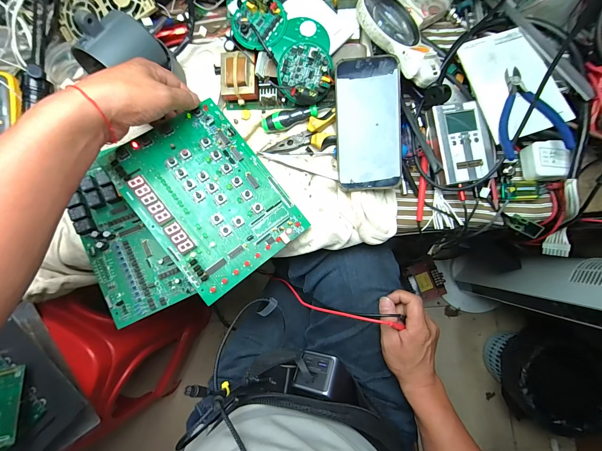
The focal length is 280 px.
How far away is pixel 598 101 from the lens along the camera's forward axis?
319 millimetres

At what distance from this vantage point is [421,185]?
1.217 ft

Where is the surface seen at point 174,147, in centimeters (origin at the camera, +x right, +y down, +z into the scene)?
(-15.7, -9.6, 34.2)

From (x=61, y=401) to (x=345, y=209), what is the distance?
628 mm

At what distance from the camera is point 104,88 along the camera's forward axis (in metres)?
0.25

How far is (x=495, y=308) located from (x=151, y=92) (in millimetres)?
1146

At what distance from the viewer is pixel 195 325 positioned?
36.56 inches

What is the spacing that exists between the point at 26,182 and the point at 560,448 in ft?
5.00

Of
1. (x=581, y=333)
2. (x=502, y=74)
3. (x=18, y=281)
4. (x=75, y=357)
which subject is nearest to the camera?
(x=18, y=281)

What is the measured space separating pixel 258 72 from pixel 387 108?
17.1 cm

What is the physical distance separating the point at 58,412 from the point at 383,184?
0.70m

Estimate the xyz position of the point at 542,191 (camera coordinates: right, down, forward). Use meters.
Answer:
(0.319, -0.045, 0.363)

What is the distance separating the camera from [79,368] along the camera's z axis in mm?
575

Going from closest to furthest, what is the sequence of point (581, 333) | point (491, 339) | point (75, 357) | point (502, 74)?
point (502, 74), point (75, 357), point (581, 333), point (491, 339)

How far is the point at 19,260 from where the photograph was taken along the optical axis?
22.2 cm

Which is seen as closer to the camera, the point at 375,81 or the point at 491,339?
the point at 375,81

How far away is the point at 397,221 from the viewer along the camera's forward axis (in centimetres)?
38.0

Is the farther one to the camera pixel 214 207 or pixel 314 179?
pixel 314 179

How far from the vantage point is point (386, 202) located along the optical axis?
37.3 cm

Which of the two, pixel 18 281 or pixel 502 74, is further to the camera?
pixel 502 74

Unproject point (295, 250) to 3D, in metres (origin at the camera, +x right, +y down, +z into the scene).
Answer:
(-0.009, 0.036, 0.394)

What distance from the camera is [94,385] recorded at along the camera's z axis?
58.8cm

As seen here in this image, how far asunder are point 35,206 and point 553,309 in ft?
2.80
